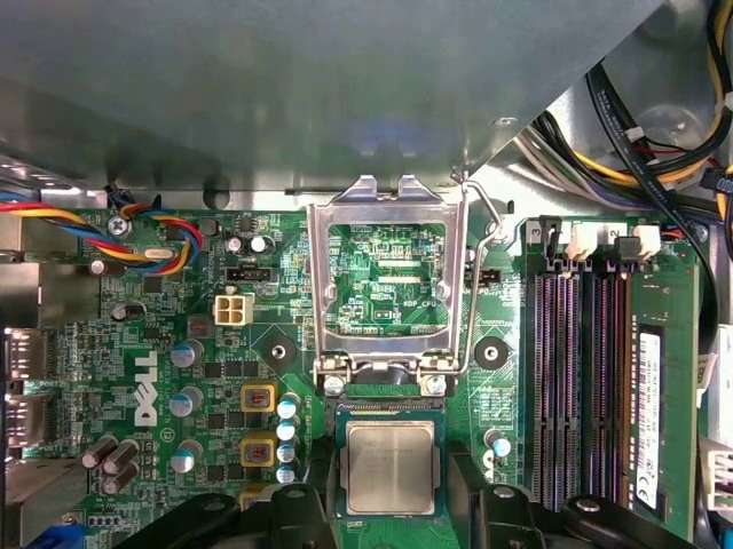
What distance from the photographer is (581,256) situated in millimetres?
150

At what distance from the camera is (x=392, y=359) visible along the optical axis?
0.511ft

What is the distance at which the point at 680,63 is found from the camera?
0.570 ft

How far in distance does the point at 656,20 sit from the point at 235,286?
19.0cm

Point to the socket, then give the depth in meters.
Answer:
(389, 405), 0.156 meters

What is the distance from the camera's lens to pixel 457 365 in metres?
0.158

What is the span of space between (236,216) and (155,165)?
1.36 inches

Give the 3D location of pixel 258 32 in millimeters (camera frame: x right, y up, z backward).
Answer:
(-15, 33, -60)

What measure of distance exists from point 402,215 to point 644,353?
8.9 centimetres

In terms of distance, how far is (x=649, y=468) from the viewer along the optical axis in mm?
140

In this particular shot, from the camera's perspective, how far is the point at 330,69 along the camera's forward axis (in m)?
0.070

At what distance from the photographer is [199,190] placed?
16.4 centimetres

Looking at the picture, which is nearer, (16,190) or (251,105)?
(251,105)

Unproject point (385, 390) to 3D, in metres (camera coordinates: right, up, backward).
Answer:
(0.006, -0.039, -0.159)

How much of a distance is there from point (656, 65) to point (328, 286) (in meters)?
0.153

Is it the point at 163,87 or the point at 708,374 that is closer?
the point at 163,87

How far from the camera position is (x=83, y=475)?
154 millimetres

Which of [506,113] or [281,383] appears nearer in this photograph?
[506,113]
